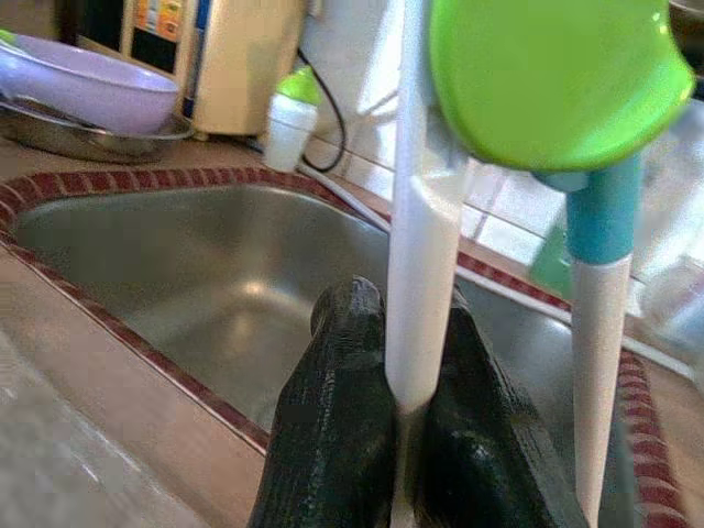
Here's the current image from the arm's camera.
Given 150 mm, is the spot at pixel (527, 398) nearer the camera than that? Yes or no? yes
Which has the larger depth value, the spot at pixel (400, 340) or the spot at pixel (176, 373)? the spot at pixel (176, 373)
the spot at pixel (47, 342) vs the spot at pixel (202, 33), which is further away the spot at pixel (202, 33)
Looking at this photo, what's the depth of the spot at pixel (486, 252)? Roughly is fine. 485 mm
